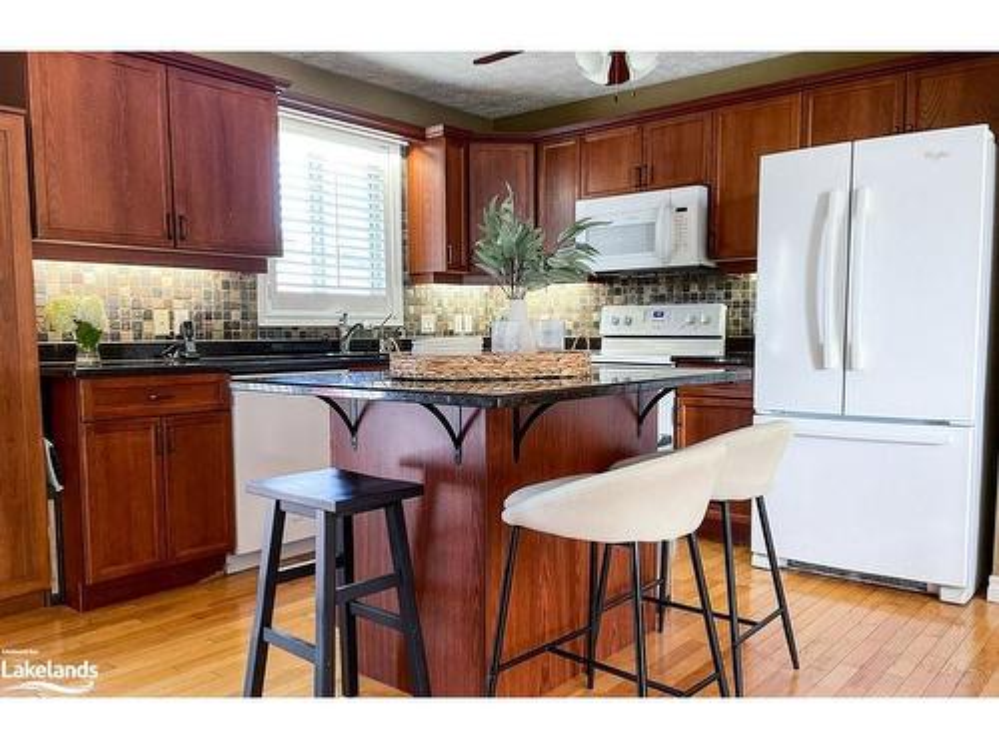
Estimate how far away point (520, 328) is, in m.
2.338
